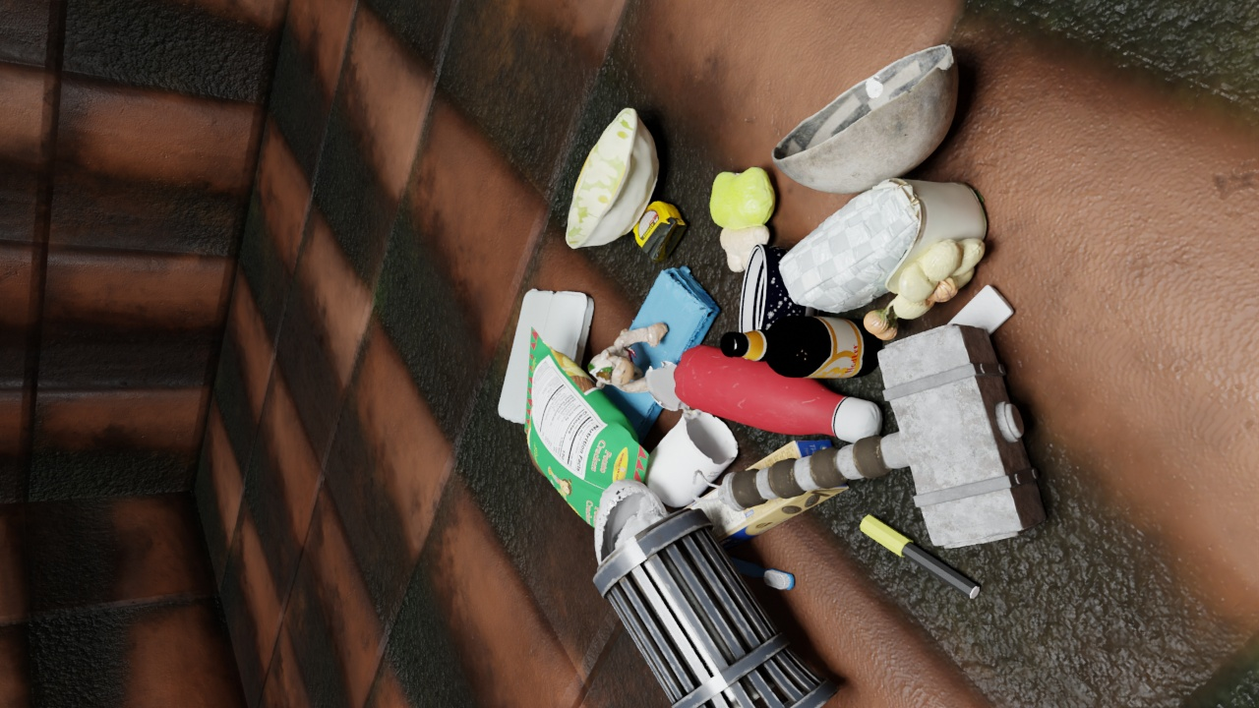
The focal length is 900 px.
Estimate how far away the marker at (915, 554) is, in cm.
83.7
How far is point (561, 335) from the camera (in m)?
1.31
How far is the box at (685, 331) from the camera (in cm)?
112.9
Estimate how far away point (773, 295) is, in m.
0.90
